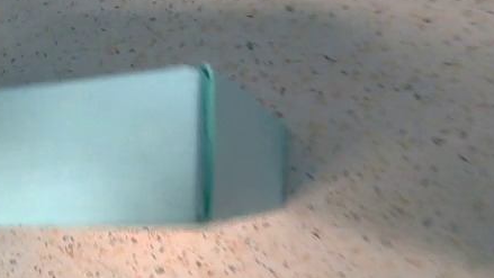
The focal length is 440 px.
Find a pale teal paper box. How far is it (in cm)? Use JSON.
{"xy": [165, 146], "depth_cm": 11.1}
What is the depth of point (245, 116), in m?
0.141
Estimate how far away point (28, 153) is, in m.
0.121
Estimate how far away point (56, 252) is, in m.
0.236
